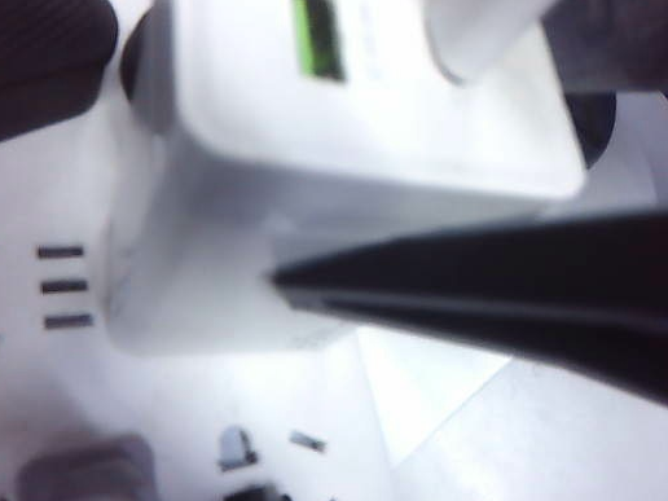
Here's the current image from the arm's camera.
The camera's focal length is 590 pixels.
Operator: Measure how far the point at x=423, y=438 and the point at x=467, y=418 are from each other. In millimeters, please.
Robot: Around 23 mm
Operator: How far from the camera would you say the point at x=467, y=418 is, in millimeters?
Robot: Around 223 mm
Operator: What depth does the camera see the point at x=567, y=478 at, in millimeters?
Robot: Around 236 mm
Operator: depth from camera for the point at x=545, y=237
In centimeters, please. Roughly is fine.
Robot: Around 7 cm
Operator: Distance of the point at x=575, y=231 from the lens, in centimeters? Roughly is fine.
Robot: Around 7 cm
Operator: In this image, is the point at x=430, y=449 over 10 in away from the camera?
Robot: No
